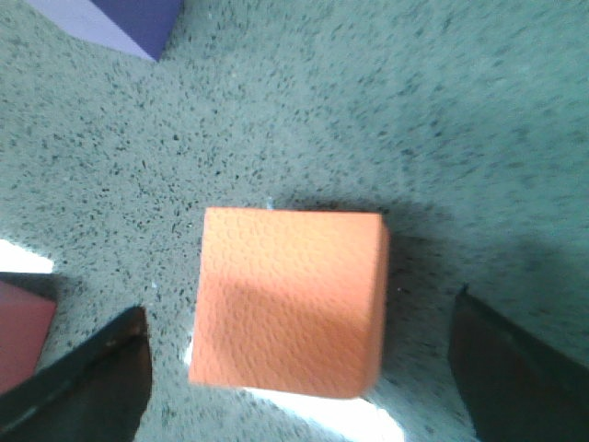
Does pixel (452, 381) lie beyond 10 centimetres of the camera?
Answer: yep
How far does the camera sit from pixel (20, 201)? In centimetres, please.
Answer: I'd say 25.1 centimetres.
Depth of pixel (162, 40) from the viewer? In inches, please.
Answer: It's about 9.4 inches away.
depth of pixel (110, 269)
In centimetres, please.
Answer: I'd say 23.2 centimetres.
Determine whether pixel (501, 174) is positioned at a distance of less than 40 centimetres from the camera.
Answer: yep
